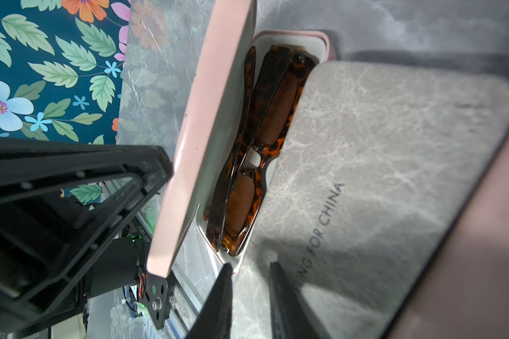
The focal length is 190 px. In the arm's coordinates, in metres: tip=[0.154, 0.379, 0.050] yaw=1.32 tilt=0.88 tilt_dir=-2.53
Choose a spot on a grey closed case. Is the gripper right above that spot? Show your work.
Grey closed case: at (377, 176)
Going straight down, the gripper lands at: (260, 265)
Error right in the image ≈ 0.055 m
Error up in the image ≈ 0.045 m
Image right, in the arm's axes = (cos(yaw), sin(yaw)) = (cos(1.32), sin(1.32)) = (0.248, 0.969)
Image up, in the arm's axes = (-sin(yaw), cos(yaw)) = (-0.969, 0.248)
Move = error right × image right + error up × image up = 0.055 × (0.248, 0.969) + 0.045 × (-0.969, 0.248) = (-0.030, 0.064) m
Goal = tip + move = (0.154, 0.379) + (-0.030, 0.064) = (0.124, 0.443) m
Distance to move = √((-0.030)² + 0.064²) = 0.071 m
Lined up (within 0.02 m)? 0.071 ≥ 0.02, so no
